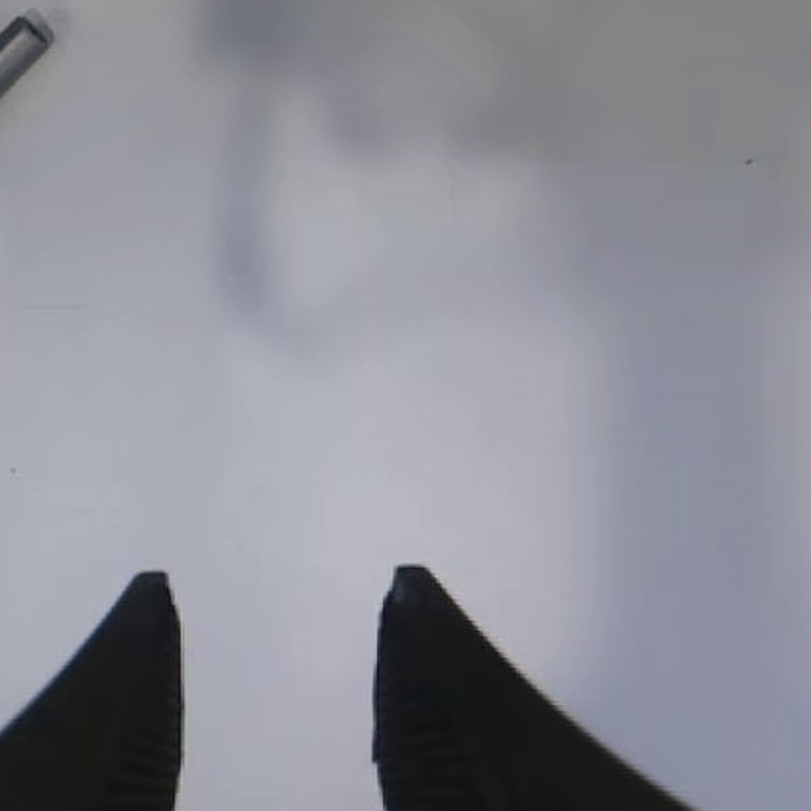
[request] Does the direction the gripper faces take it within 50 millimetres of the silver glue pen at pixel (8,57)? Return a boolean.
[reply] False
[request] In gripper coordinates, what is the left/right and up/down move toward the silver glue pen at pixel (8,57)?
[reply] Left by 77 millimetres and up by 44 millimetres
